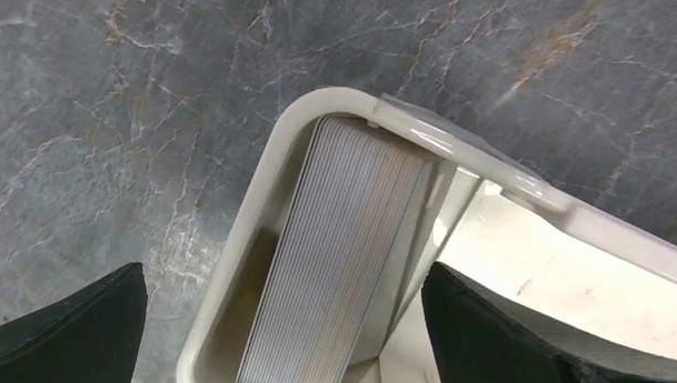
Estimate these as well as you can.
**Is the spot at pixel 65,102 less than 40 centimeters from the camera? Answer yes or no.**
Yes

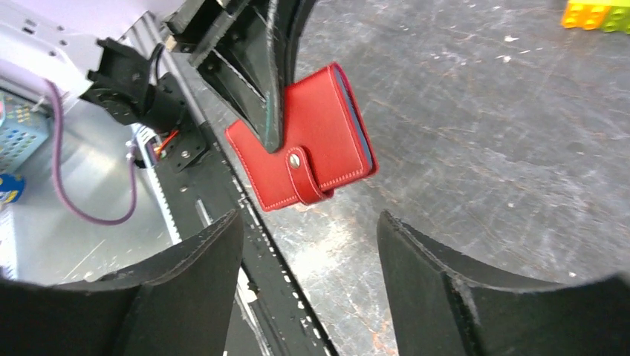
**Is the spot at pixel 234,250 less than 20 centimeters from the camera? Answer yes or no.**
Yes

